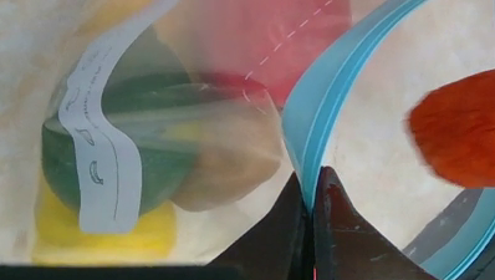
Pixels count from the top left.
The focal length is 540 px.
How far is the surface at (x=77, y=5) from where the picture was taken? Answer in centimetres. Approximately 33.4cm.
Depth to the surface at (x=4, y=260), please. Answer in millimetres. Approximately 326mm.
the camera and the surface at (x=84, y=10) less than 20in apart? Yes.
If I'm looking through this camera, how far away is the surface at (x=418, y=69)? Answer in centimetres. Approximately 42.4cm.
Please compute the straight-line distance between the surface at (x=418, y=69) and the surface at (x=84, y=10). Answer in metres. Approximately 0.255m.
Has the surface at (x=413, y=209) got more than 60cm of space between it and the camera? No.
